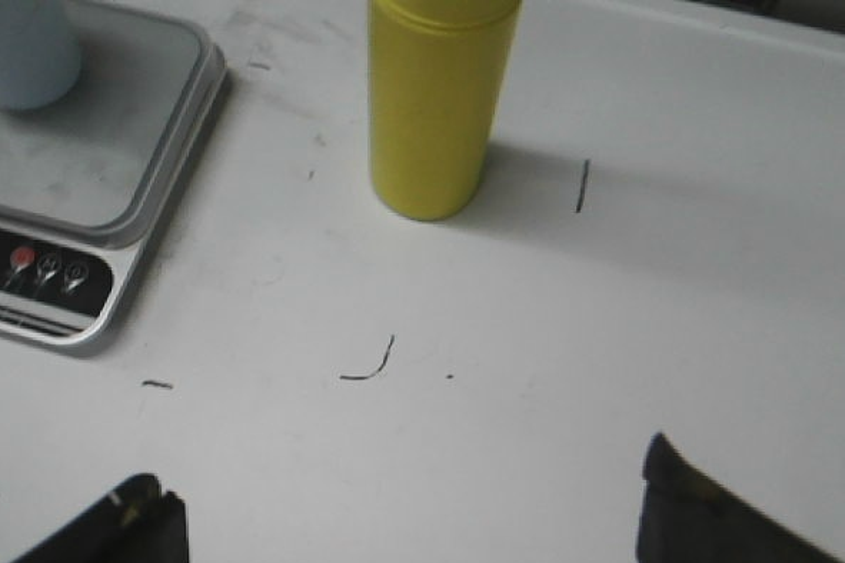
Distance from the claw tips to the cup at (16, 49) is estimated at 31.9 centimeters.
Aligning the claw with the bottle at (438, 50) in the tool frame takes 1.3 centimeters right and 7.5 centimeters up.
The approach-axis offset between the TCP and the bottle at (438, 50) is 20.0 centimeters.
